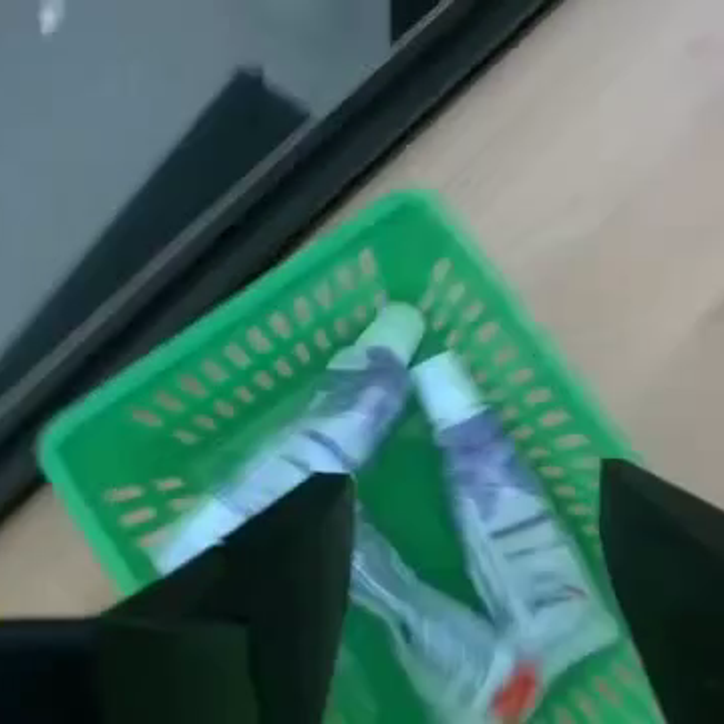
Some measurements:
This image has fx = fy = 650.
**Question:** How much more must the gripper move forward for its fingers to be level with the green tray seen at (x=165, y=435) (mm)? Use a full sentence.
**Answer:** The approach depth from the fingertips to the green tray seen at (x=165, y=435) is about 58 millimetres.

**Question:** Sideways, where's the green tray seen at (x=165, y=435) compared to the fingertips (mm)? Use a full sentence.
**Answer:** To line the gripper up with the green tray seen at (x=165, y=435), it needs to move 75 millimetres to the left.

